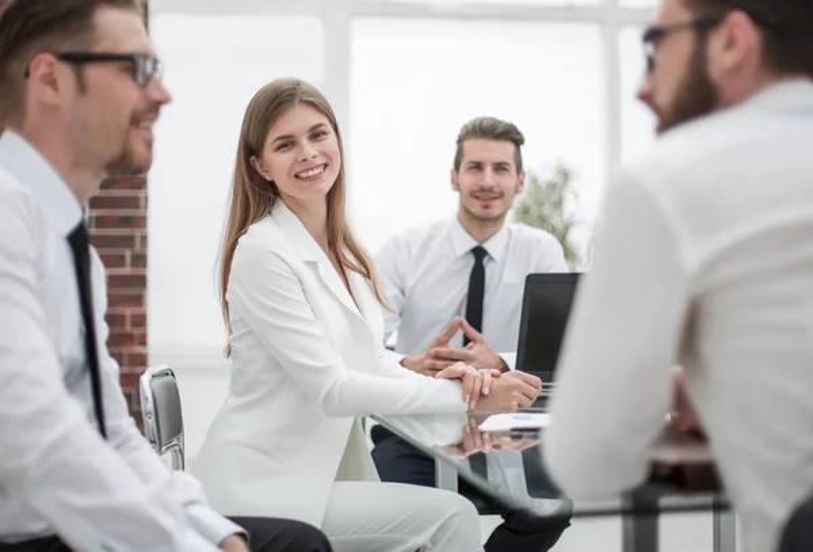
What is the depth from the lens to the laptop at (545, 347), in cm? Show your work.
Edges: (570, 272), (534, 408)
Physical span across the view ≈ 38.2 cm
Apparent span = √((570 - 534)² + (408 - 272)²) = 141 px
Focal length ≈ 1090 px
Depth = focal length × physical span / apparent span = 1090 × 38.2 / 141 = 295.3 cm
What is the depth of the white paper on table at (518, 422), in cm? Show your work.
Edges: (480, 424), (548, 421)
Physical span across the view ≈ 14.4 cm
Apparent span = √((548 - 480)² + (424 - 421)²) = 68 px
Depth = focal length × physical span / apparent span = 1090 × 14.4 / 68 = 230.8 cm
